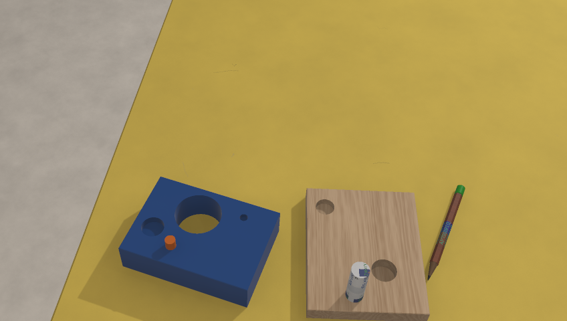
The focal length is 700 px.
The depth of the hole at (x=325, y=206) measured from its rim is 0.7 cm.
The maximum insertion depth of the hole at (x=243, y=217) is 0.4 cm.
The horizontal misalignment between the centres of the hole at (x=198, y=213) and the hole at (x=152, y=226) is 4.0 cm.
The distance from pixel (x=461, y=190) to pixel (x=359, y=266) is 16.5 cm.
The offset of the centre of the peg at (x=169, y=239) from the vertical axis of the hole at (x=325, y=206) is 14.4 cm.
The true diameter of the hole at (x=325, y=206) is 1.7 cm.
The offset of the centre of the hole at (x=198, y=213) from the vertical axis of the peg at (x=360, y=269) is 14.9 cm.
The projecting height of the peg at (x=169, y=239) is 0.9 cm.
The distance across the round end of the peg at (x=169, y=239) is 0.9 cm.
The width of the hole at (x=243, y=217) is 0.7 cm.
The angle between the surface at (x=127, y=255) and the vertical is 0°.
